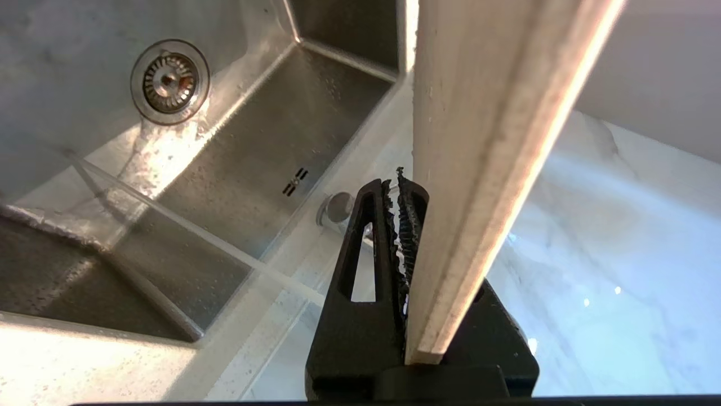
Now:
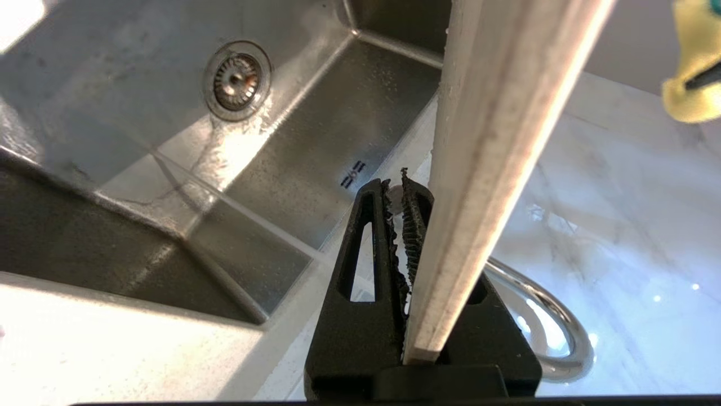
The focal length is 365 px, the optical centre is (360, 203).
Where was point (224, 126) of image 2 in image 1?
[155, 130]
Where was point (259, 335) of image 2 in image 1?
[191, 353]
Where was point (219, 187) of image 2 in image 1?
[151, 195]
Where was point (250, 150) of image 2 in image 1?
[185, 156]
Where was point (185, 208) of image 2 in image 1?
[109, 218]
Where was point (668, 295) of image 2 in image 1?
[596, 296]
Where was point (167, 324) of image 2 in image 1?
[75, 344]
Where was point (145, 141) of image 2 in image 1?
[62, 143]
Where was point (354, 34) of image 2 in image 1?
[297, 41]
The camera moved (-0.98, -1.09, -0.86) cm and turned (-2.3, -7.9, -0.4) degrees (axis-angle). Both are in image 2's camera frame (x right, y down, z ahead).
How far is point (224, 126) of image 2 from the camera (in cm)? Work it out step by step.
In image 1: (155, 130)
Lens distortion: small
With the camera's turn undone = (155, 130) rotated by (2.3, 7.9, 0.4) degrees = (216, 119)
Disparity in x = 216 - 224 = -8 px, too small to triangulate
Depth by eye ≈ 54.1 cm
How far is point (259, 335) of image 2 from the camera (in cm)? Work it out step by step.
In image 1: (191, 353)
Lens distortion: small
With the camera's turn undone = (191, 353) rotated by (2.3, 7.9, 0.4) degrees = (250, 328)
Disparity in x = 250 - 259 = -9 px, too small to triangulate
Depth by eye ≈ 47.1 cm
